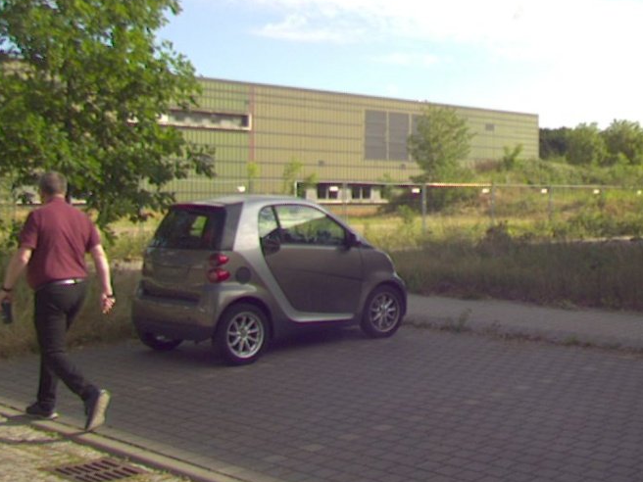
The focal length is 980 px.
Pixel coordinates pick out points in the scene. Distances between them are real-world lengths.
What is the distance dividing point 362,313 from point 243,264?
5.14 ft

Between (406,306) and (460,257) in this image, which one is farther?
(460,257)

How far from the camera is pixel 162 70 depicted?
12.3m

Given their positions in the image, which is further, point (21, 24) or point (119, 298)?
point (21, 24)

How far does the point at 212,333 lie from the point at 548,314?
4578 millimetres

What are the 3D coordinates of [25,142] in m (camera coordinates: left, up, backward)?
(3.31, 1.10, -11.59)

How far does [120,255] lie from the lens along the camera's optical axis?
733 centimetres

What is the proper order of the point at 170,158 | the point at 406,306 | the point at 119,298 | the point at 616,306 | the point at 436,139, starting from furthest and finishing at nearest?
the point at 436,139 > the point at 170,158 > the point at 616,306 > the point at 406,306 > the point at 119,298

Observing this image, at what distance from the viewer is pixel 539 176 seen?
7518cm

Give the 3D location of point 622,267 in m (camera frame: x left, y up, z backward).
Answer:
(-4.04, -0.37, -12.76)

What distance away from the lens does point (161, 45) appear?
479 inches

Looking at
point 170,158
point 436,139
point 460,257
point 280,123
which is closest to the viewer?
point 170,158

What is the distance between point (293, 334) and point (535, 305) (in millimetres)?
4271

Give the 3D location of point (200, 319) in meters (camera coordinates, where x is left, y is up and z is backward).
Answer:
(1.08, -0.69, -9.23)

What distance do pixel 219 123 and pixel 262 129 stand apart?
396cm

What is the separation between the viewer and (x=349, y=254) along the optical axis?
10.2 metres

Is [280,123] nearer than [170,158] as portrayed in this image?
No

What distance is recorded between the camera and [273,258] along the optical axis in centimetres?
964

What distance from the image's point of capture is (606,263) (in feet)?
39.5

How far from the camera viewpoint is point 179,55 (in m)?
12.3

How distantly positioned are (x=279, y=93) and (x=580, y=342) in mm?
71385

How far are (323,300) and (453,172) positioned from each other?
5756 centimetres

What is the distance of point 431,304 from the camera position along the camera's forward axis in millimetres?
13277
